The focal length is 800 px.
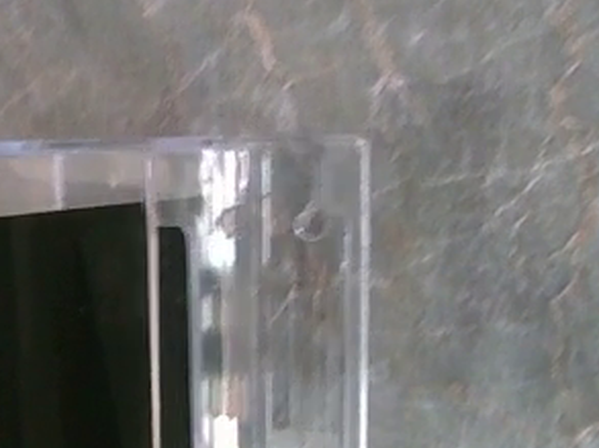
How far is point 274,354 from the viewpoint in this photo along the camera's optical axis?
18.0 centimetres

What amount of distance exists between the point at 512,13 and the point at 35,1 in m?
0.105

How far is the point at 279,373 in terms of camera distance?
18.1 cm

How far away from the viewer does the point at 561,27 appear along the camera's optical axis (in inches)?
6.58

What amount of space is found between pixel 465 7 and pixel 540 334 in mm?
69

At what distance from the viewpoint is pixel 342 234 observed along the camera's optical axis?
0.177m

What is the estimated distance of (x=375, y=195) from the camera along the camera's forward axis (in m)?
0.176

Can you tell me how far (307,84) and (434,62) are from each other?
0.026 meters

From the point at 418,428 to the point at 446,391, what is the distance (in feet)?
0.034

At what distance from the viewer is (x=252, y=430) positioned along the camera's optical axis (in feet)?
0.600

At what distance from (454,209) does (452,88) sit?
0.081 ft

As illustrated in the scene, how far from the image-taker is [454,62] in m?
0.171

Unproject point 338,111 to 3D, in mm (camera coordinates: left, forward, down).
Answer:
(-8, 175, -24)

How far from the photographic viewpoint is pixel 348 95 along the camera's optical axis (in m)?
0.174

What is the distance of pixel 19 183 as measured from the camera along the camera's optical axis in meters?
0.187

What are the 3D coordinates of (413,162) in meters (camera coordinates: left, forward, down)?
(-0.023, 0.174, -0.013)

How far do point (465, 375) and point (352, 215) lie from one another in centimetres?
4.2

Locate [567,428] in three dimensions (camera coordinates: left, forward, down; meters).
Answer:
(-0.055, 0.175, 0.043)
